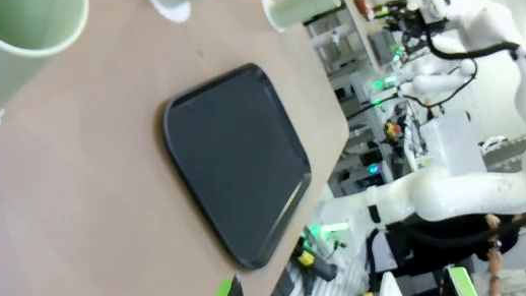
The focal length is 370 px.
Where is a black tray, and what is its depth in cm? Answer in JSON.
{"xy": [237, 152], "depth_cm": 56.3}
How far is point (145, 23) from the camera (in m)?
0.449
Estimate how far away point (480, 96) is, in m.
4.684
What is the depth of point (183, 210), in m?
0.420
